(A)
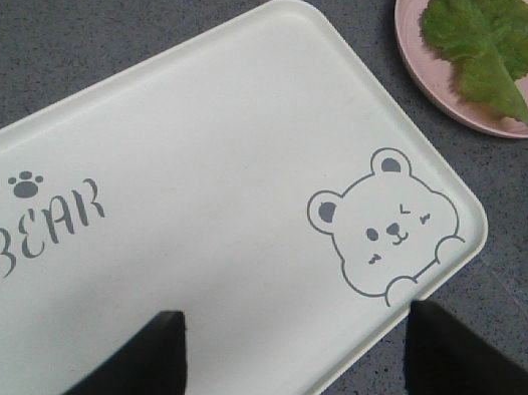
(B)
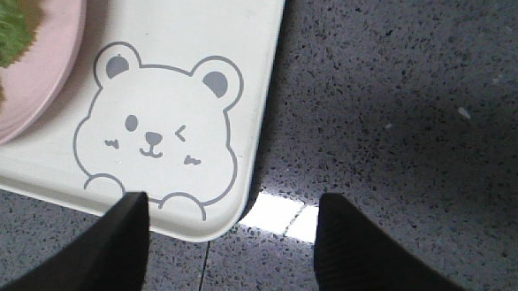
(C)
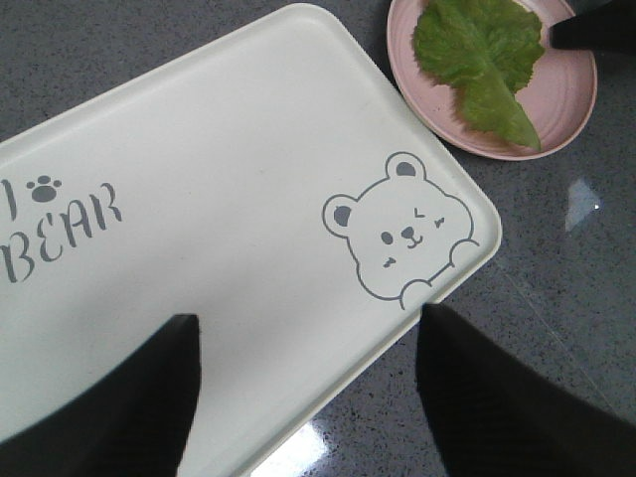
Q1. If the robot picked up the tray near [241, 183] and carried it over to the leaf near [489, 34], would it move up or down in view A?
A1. up

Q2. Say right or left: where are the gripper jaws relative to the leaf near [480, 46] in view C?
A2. left

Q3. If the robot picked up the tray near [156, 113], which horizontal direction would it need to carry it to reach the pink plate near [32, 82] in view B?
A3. left

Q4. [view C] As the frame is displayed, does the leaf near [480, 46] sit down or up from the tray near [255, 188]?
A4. up

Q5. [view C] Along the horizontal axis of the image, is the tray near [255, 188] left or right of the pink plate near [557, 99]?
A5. left

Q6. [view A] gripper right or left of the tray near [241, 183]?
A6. right

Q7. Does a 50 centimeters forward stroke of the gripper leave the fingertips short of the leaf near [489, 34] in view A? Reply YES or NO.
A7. NO

